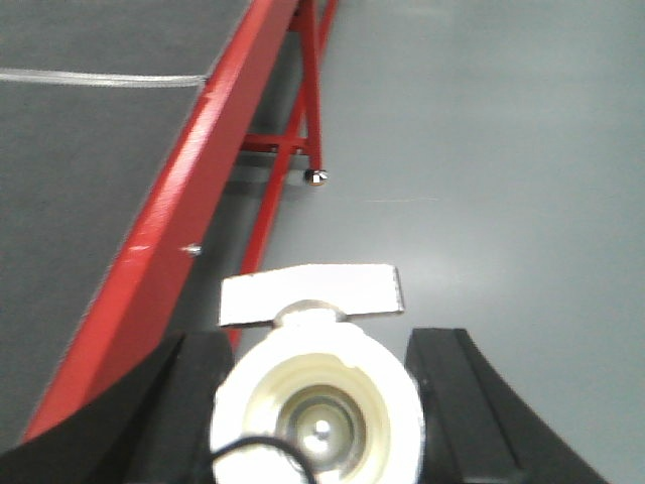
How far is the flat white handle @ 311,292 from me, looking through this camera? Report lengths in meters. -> 0.20 metres
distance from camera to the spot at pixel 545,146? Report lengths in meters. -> 1.69 metres
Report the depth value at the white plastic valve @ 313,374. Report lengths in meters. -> 0.12 metres
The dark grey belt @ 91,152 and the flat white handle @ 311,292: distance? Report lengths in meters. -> 0.44 metres
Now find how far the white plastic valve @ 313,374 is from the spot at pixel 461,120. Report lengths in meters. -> 1.82 metres
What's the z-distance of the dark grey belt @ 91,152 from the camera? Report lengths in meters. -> 0.55 metres
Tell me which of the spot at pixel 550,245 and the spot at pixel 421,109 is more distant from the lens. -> The spot at pixel 421,109
